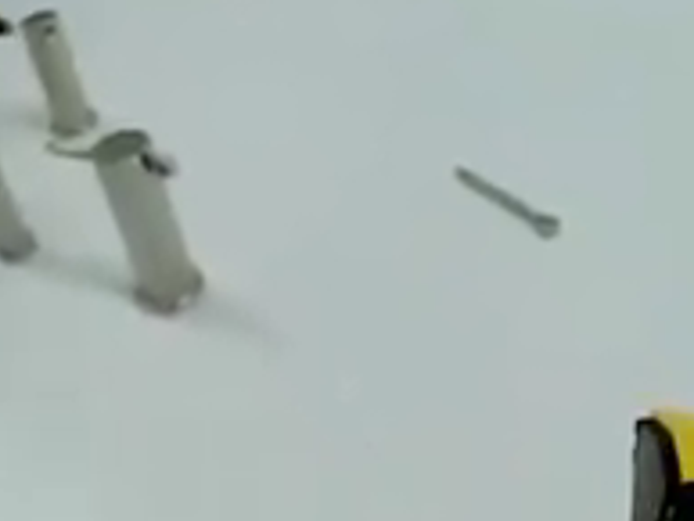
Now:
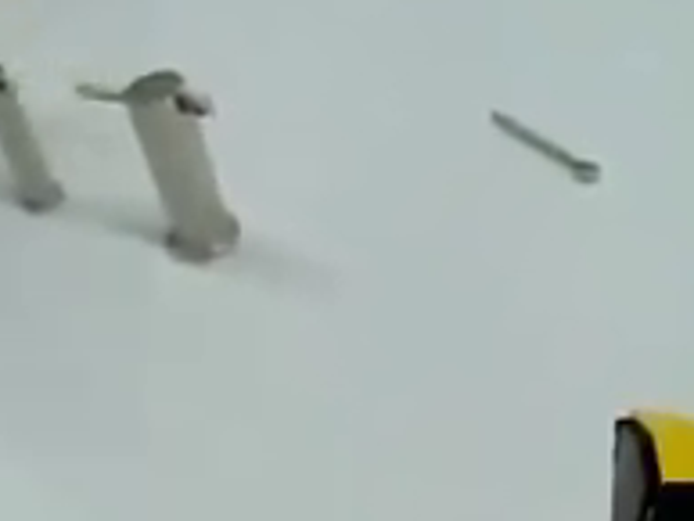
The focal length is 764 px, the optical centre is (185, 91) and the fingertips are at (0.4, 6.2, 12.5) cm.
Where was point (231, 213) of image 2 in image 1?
[197, 269]
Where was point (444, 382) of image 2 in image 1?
[404, 431]
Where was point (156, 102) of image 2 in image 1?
[123, 160]
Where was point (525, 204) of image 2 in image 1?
[488, 256]
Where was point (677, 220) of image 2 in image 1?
[640, 268]
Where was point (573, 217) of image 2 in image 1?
[536, 266]
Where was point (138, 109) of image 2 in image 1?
[106, 166]
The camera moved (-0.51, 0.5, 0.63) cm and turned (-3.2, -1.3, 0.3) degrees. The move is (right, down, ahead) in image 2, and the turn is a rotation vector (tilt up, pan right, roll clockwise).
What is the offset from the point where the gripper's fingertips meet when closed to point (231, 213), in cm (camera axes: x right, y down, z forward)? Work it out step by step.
Same point in image 1: (197, 269)
Lens distortion: too large to triangulate
Estimated depth ≈ 26.5 cm
Right of the camera = (x - centre x) × depth / focal length = (231 - 185) × 26.5 / 764 = 1.6 cm
Down from the camera = (y - centre y) × depth / focal length = (213 - 91) × 26.5 / 764 = 4.2 cm
Offset = (right, down, depth) - fingertips = (1.6, 4.2, 26.5) - (0.4, 6.2, 12.5) = (1.2, -2.0, 14.0) cm
If I closed now, would that point be between the fingertips? no
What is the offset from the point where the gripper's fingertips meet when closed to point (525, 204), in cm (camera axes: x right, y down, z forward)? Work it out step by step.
Same point in image 1: (488, 256)
Lens distortion: too large to triangulate
Estimated depth ≈ 23.6 cm
Right of the camera ≈ 11.4 cm
Down from the camera ≈ 3.8 cm
Offset = (right, down, depth) - fingertips = (11.4, 3.8, 23.6) - (0.4, 6.2, 12.5) = (11.0, -2.4, 11.1) cm
If I closed now, would that point be between the fingertips? no
